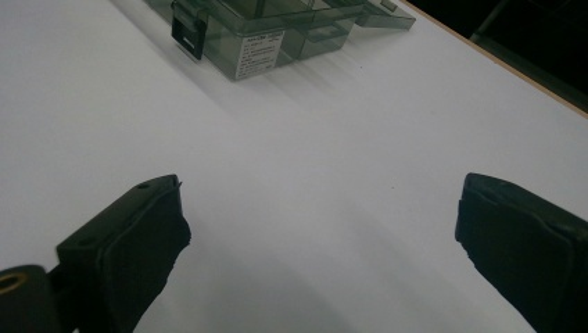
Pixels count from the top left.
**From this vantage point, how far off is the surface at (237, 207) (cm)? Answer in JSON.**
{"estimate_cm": 13.5}

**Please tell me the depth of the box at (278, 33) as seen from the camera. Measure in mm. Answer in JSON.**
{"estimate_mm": 184}

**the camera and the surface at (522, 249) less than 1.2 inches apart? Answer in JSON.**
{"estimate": false}

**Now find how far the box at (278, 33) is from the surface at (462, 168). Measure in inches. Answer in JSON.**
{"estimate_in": 6.0}

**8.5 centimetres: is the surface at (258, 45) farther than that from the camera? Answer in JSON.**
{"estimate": true}

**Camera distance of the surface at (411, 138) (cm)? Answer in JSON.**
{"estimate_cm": 21.3}

